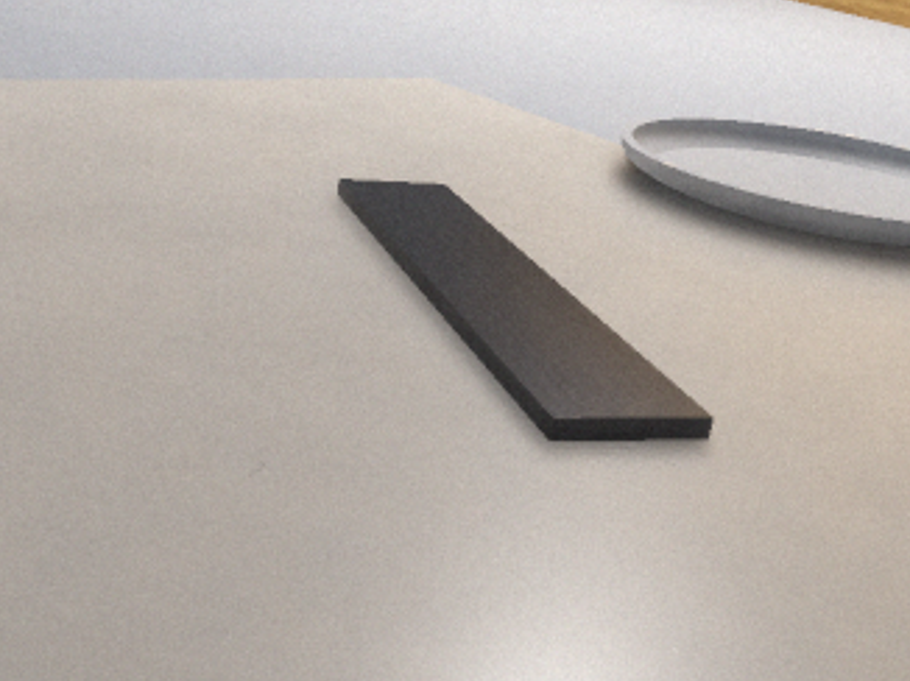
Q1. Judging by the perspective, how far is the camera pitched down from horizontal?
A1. 21°

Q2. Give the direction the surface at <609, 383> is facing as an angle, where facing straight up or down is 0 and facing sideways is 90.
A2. 0°

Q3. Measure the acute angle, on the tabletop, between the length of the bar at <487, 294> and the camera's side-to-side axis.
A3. 71°

